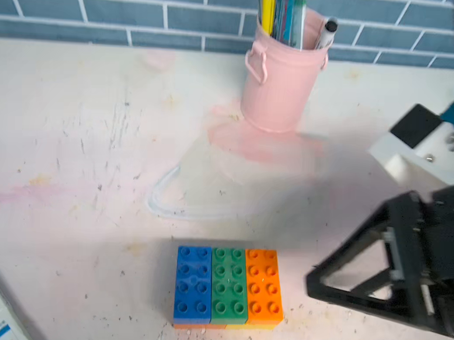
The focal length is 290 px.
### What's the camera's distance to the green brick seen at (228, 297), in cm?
The green brick seen at (228, 297) sits about 26.3 centimeters away.

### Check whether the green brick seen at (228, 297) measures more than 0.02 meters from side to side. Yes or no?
yes

